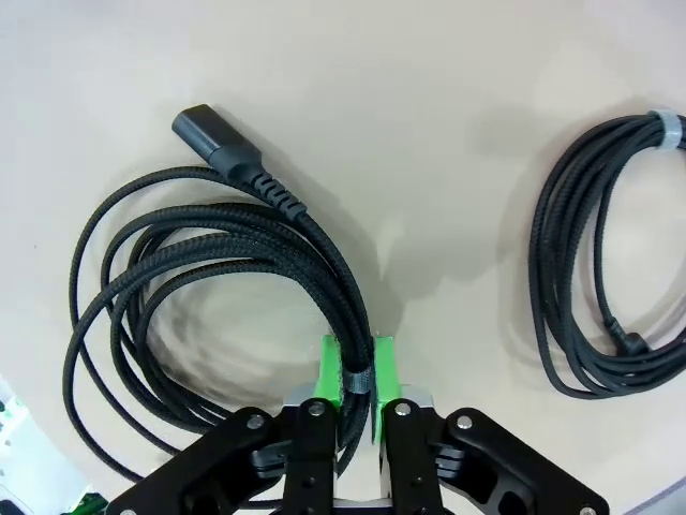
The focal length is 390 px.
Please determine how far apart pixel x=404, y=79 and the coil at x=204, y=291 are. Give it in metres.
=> roughly 0.119 m
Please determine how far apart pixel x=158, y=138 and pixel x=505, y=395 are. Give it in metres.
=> roughly 0.199 m
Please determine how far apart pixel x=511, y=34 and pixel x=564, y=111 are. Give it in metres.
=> roughly 0.036 m
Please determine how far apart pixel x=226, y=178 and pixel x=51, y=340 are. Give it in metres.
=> roughly 0.161 m
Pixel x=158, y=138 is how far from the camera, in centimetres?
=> roughly 13.8 cm
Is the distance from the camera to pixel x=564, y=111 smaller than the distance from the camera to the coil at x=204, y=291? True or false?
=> true
